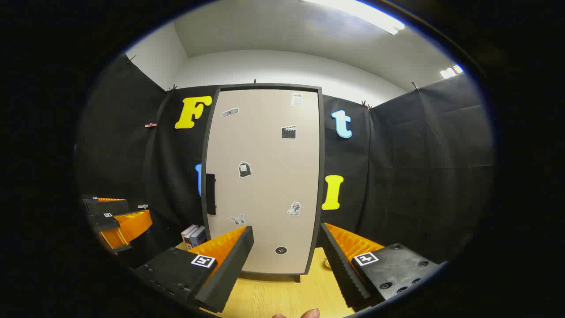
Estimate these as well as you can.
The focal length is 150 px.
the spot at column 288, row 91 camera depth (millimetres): 400
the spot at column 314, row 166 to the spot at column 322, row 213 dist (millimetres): 758
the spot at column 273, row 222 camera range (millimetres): 360
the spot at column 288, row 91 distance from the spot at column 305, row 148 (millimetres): 215
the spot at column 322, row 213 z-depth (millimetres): 971
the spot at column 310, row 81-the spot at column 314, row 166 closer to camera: spot at column 314, row 166
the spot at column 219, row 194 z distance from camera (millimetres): 363
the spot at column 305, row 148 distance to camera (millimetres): 381
